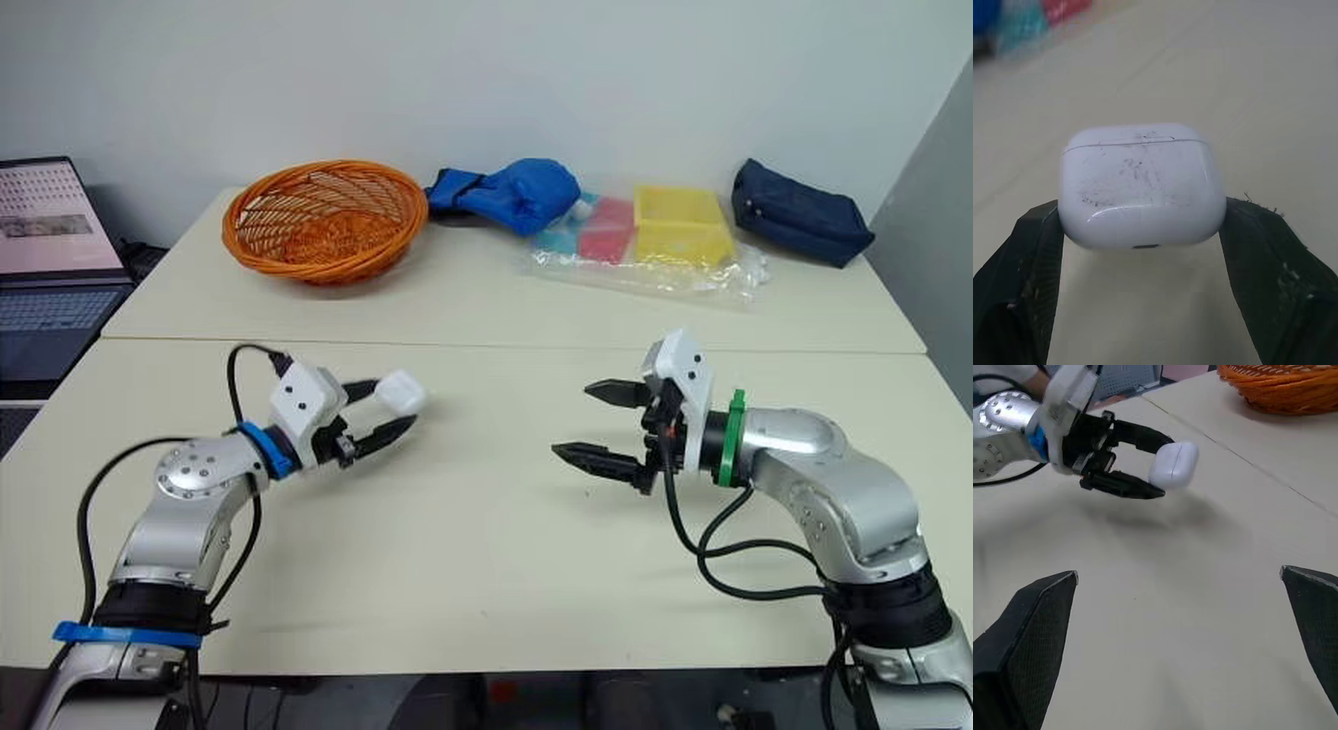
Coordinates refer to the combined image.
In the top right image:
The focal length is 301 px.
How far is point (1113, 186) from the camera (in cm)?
8.7
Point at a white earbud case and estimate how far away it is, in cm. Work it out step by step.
Position in the image: (1141, 186)
Edges: (1060, 189), (1221, 183)
Apparent span = sqrt((1221 - 1060)^2 + (189 - 183)^2) = 161 px
True span ≈ 4.8 cm
Depth = focal length * true span / apparent span = 301 * 4.8 / 161 = 9.0 cm
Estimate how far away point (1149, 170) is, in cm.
9.0
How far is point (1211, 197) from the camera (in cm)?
8.5
